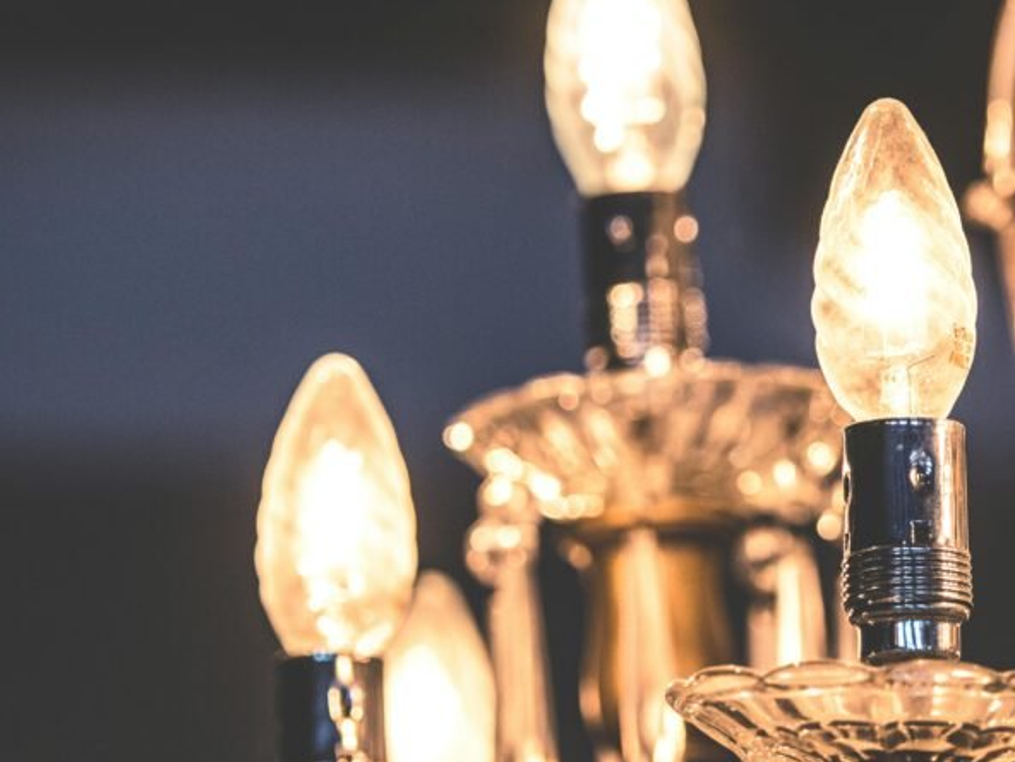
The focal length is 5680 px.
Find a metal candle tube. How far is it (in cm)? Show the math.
Location: (906, 536)
Endpoints: (902, 417), (909, 656)
Size in pixels = √((909 − 902)² + (656 − 417)²) = 239 px
True size ≈ 5.1 cm
Distance = focal length × true size / size in pixels = 5680 × 5.1 / 239 = 121.2 cm
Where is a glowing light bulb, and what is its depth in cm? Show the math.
Location: (892, 275)
Endpoints: (885, 100), (899, 416)
Size in pixels = √((899 − 885)² + (416 − 100)²) = 316 px
True size ≈ 6.9 cm
Distance = focal length × true size / size in pixels = 5680 × 6.9 / 316 = 124.0 cm
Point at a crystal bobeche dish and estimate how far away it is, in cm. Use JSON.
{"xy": [911, 719], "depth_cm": 119.6}
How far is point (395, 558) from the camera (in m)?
1.45
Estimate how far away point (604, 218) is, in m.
1.59
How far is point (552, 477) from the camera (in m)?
1.59
